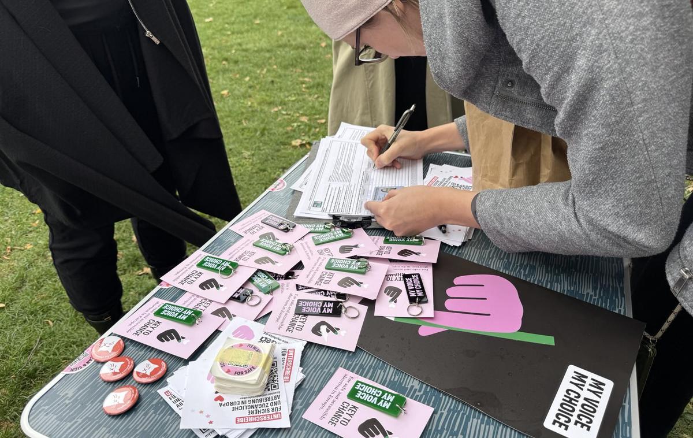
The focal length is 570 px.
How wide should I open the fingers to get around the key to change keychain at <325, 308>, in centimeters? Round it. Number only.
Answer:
2
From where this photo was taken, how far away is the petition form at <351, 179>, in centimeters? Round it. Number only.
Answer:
108
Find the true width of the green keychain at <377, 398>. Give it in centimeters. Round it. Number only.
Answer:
3
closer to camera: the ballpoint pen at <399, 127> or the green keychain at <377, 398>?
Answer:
green keychain
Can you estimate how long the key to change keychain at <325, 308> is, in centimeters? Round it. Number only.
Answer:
9
